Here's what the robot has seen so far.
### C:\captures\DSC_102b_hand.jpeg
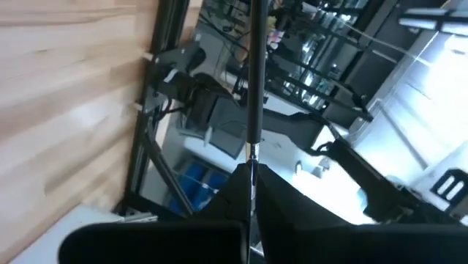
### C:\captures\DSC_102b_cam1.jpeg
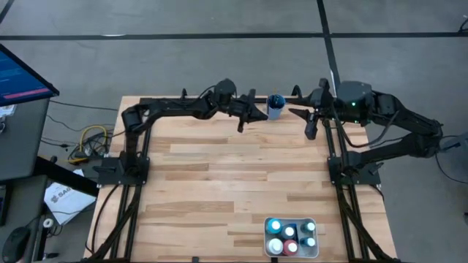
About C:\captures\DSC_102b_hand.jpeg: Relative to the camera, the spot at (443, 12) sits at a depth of 2.31 metres.
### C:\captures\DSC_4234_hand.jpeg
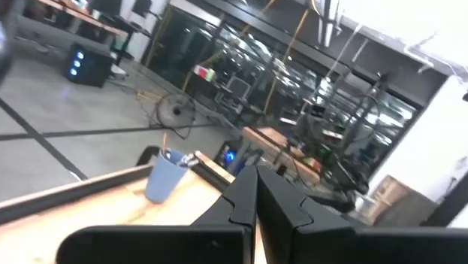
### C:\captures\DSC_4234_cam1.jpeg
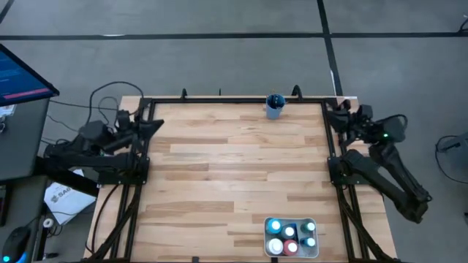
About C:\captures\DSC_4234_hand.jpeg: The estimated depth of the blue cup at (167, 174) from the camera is 0.57 metres.
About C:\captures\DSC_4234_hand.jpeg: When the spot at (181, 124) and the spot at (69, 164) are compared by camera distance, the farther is the spot at (181, 124).
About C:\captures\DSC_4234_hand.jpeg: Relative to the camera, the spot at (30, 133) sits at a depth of 1.91 metres.
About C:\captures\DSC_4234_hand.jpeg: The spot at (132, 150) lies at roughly 2.50 metres from the camera.
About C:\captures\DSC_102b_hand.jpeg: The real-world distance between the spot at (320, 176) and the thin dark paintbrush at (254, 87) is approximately 4.61 metres.
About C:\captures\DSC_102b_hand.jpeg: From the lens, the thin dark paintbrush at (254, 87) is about 0.10 metres away.
